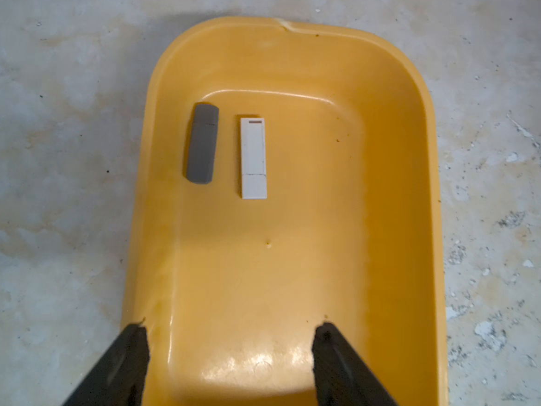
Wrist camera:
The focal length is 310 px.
1. With a tolerance of 4cm, is the gripper pointed at the white flash drive? (Y/N)
Y.
2. What's the approach distance from the fingertips to the white flash drive (cm)? Just the number.
13.3
